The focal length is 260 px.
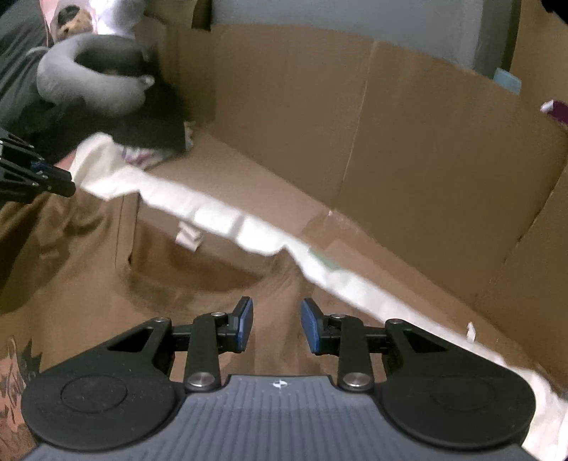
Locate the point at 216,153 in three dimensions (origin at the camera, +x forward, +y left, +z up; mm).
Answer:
(427, 112, 149)

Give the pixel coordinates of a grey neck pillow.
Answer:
(89, 82)

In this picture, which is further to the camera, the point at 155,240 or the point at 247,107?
the point at 247,107

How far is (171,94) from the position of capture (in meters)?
0.458

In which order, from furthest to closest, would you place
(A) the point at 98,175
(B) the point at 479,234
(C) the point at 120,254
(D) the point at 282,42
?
(A) the point at 98,175, (D) the point at 282,42, (C) the point at 120,254, (B) the point at 479,234

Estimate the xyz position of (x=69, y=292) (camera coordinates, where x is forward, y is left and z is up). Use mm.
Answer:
(191, 205, -51)

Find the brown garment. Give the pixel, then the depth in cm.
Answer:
(89, 270), 21.0 cm

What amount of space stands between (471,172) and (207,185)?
0.325 m

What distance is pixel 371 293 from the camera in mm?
238

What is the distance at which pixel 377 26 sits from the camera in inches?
8.09

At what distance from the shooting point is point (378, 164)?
0.853 feet

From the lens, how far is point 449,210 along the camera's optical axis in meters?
0.217

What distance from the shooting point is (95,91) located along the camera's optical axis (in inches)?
12.03

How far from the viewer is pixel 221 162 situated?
408mm

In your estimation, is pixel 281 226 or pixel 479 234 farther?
pixel 281 226

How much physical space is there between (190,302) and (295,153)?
0.241m

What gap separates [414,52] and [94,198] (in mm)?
391

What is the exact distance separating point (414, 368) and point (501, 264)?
22.0cm

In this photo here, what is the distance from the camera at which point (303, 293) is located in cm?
21.4

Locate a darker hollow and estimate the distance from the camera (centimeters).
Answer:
(198, 276), 21.9 centimeters

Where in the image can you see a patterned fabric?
(14, 383)
